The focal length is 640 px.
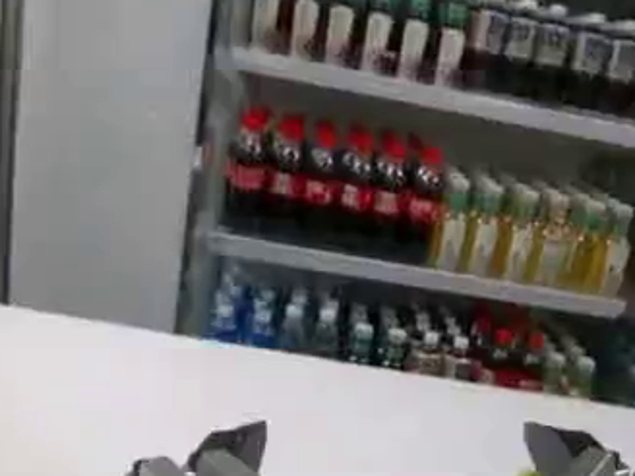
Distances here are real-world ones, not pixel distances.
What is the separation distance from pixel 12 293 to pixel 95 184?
0.42 meters

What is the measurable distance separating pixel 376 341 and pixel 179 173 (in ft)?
2.65

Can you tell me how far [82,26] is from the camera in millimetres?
1787

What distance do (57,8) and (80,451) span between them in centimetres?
165.5

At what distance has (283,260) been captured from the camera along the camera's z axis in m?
1.29

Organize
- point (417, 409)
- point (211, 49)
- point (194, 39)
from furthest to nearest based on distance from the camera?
point (194, 39) > point (211, 49) > point (417, 409)

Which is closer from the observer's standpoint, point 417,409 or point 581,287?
point 417,409

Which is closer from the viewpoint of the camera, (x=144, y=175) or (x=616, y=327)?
(x=616, y=327)

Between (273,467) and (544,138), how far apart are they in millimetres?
1389

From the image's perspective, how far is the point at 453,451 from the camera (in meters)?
0.47

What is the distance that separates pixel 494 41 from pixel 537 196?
32.0 cm

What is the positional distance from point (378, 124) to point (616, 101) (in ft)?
1.78

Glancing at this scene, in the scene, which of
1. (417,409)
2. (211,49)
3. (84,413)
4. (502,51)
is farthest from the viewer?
(502,51)

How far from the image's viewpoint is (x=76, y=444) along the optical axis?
0.41 m

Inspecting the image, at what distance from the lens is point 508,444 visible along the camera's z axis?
494 millimetres

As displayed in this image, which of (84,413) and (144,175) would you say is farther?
(144,175)

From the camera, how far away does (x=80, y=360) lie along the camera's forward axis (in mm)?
526

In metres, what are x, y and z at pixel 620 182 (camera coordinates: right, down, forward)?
(0.695, -0.126, 1.428)

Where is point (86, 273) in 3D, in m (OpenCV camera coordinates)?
(-0.675, 0.108, 1.918)

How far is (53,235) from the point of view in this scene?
1897mm

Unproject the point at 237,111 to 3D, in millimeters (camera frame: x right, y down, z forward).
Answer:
(-169, -269, 1403)

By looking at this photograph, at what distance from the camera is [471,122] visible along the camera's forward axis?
62.59 inches

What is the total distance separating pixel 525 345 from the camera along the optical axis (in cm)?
134.9
